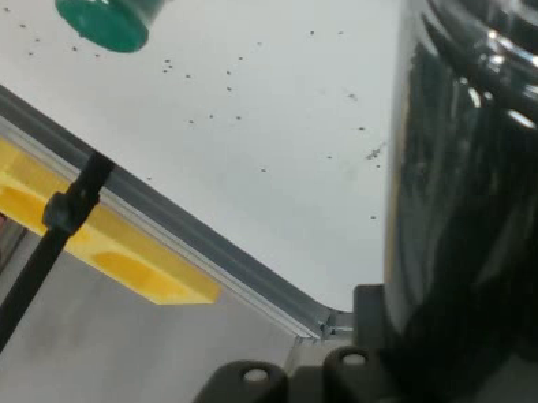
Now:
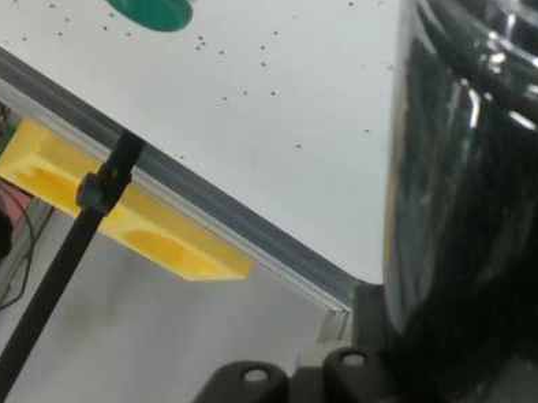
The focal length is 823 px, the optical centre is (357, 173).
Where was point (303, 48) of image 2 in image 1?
[267, 74]
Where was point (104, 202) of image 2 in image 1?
[70, 222]
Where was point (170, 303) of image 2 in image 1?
[138, 327]
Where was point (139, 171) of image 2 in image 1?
[108, 192]
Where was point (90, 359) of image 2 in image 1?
[55, 383]
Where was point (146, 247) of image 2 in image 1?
[114, 269]
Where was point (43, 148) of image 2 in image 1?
[12, 166]
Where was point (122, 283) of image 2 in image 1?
[91, 306]
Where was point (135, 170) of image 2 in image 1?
[104, 190]
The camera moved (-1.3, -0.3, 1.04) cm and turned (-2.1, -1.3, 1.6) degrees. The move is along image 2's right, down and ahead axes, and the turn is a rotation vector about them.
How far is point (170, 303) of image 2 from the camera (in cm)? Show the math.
Same point in image 1: (138, 327)
Lens distortion: small
Corrected for the turn = (138, 327) rotated by (2.1, 1.3, -1.6) degrees = (163, 301)
Disparity in x = 163 - 170 = -7 px, too small to triangulate
Estimated depth ≈ 155.2 cm
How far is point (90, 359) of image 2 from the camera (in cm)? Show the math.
Same point in image 1: (55, 383)
Lens distortion: small
Corrected for the turn = (55, 383) rotated by (2.1, 1.3, -1.6) degrees = (84, 358)
Disparity in x = 84 - 90 = -6 px, too small to triangulate
Estimated depth ≈ 157.2 cm
